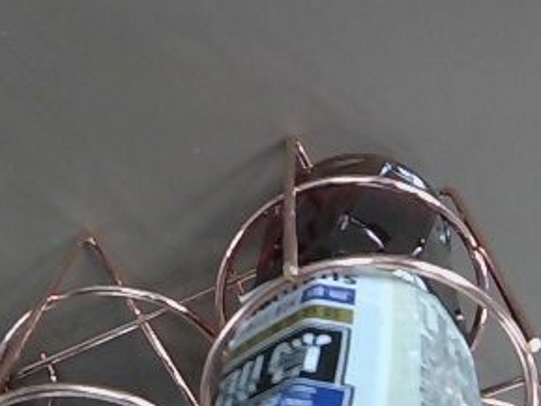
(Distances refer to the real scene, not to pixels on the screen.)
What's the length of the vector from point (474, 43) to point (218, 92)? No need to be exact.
9 cm

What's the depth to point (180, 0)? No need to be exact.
29 cm

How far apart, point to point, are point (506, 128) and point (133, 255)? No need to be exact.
15 cm

